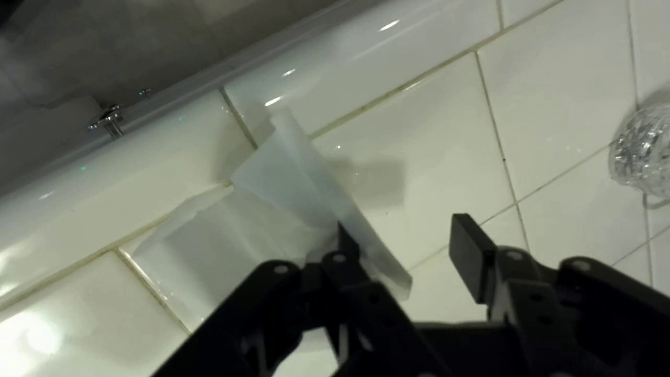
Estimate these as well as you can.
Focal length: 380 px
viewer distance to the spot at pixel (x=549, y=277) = 0.120 m.
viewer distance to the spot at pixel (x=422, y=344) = 0.078 m.
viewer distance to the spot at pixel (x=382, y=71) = 0.207 m.
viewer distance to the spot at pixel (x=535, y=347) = 0.077 m.
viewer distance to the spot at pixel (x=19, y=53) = 0.854 m.
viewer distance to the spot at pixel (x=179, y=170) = 0.192 m.
